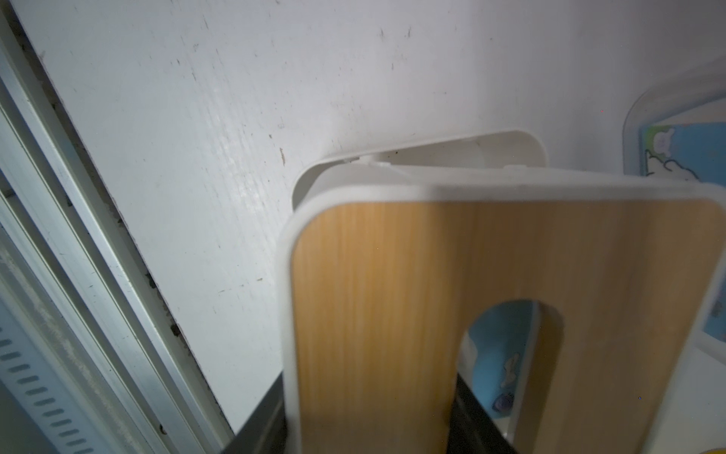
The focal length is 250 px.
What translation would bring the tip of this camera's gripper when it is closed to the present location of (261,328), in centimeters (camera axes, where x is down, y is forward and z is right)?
(2.7, 11.0, -8.4)

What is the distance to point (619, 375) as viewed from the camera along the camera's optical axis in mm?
77

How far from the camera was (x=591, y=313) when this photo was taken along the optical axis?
0.226 feet

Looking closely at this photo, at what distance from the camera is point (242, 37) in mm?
152

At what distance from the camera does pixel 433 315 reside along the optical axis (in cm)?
6.1

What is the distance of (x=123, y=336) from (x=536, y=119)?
342 millimetres

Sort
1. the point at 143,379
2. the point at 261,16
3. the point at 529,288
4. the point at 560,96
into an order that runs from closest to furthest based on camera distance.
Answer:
the point at 529,288
the point at 261,16
the point at 560,96
the point at 143,379

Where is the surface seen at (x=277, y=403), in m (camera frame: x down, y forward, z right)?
(0.039, 0.060, -0.021)

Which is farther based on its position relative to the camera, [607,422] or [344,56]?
[344,56]

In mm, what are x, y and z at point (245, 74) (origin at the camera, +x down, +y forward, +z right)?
(-87, 157, -74)

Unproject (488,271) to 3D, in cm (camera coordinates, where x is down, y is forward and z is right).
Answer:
(1.0, 6.1, 3.0)

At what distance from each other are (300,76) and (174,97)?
3.13 inches

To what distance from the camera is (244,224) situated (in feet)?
0.60

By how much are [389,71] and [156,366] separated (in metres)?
0.28

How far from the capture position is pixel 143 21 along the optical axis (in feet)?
0.48

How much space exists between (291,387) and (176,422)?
0.25 metres

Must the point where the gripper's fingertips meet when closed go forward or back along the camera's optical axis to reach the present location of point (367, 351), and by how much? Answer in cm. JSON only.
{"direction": "back", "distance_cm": 3.4}

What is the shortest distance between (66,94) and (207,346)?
0.18m

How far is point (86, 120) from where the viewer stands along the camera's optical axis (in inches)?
6.24

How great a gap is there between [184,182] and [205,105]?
0.05m

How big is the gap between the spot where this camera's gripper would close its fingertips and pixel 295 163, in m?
0.13

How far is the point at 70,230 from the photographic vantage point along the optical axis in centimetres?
17.4

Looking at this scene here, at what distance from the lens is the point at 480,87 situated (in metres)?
0.17

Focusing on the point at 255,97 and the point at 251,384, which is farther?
the point at 251,384

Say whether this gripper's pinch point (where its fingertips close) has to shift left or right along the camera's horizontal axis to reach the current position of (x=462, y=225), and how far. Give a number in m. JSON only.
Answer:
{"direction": "right", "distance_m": 0.022}

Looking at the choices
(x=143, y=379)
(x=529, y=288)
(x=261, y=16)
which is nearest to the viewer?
(x=529, y=288)

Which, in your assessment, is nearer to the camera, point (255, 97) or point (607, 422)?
point (607, 422)
